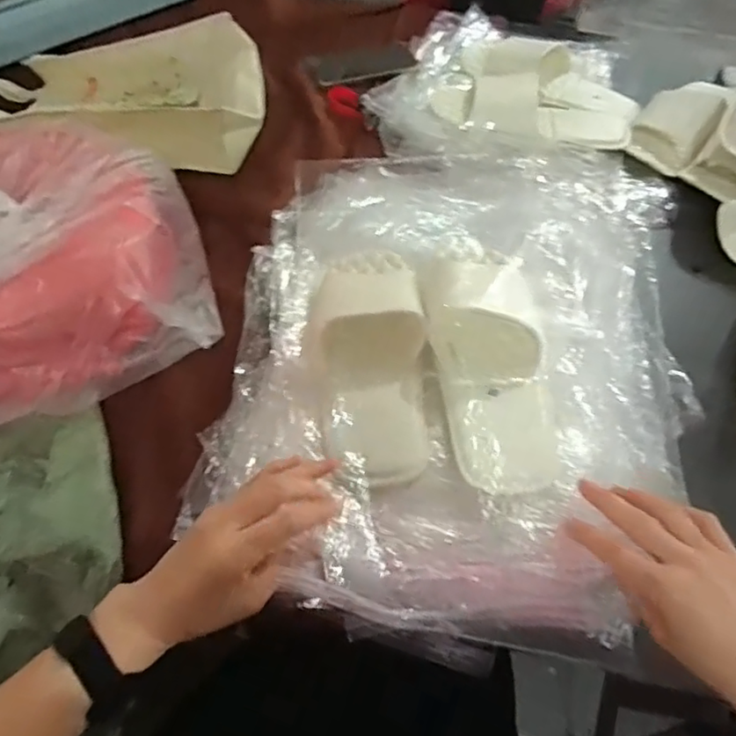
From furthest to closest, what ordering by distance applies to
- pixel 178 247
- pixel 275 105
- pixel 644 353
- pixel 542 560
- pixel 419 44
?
pixel 419 44, pixel 275 105, pixel 178 247, pixel 644 353, pixel 542 560

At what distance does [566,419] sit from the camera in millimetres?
530

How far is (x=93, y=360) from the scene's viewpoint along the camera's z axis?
562mm

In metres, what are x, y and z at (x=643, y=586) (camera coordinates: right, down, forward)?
(0.185, 0.147, 0.405)

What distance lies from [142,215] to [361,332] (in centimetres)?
24.1

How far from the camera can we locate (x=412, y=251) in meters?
0.62

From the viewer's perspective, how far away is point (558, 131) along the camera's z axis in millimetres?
802

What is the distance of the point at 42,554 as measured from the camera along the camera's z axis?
1.717 ft

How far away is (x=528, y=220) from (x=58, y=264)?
444mm

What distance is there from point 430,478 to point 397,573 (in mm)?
84

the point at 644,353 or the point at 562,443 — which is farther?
the point at 644,353

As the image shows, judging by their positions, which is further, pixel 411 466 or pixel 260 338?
pixel 260 338

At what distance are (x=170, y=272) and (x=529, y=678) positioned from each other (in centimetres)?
90.9

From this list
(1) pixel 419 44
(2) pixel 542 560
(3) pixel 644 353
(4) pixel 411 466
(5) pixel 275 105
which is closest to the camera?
(2) pixel 542 560

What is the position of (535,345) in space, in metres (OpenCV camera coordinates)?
(0.152, -0.020, 0.546)

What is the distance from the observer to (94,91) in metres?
0.84

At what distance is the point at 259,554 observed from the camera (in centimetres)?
39.7

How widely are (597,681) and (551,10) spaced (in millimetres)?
1139

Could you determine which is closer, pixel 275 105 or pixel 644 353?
pixel 644 353

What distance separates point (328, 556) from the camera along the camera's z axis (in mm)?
437

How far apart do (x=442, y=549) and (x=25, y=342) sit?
1.278 feet

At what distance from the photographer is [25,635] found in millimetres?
514

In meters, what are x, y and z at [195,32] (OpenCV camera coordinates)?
(-0.226, -0.440, 0.796)
